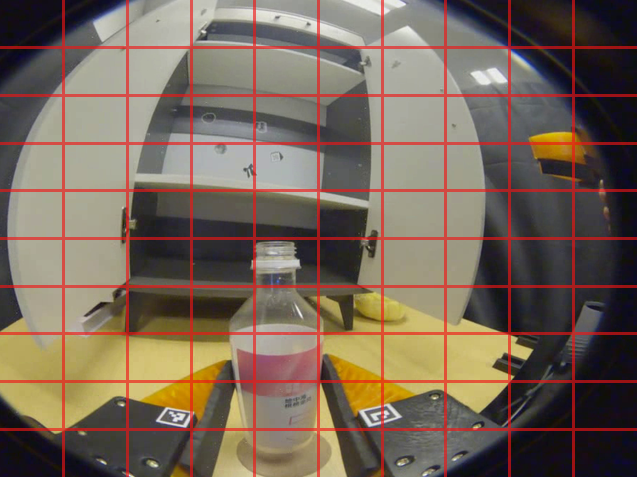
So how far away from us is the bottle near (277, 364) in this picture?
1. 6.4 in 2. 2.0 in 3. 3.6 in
3. 3.6 in
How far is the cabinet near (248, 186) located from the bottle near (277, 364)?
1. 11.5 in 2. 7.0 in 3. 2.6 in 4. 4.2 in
2. 7.0 in
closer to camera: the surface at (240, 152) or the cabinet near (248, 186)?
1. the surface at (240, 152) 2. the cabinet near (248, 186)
2. the cabinet near (248, 186)
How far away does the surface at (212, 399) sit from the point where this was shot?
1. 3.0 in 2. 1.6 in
1. 3.0 in
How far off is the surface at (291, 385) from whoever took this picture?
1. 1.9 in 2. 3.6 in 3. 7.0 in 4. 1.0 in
2. 3.6 in
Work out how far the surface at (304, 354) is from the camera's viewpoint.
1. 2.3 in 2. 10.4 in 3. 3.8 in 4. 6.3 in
3. 3.8 in
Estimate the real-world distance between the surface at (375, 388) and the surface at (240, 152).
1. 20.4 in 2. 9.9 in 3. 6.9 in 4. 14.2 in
4. 14.2 in
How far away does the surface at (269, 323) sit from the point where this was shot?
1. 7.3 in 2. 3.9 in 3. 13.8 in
2. 3.9 in
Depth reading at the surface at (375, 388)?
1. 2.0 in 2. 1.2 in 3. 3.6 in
3. 3.6 in
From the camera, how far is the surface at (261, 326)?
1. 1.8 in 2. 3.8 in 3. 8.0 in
2. 3.8 in
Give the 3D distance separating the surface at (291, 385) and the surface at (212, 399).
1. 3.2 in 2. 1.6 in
2. 1.6 in
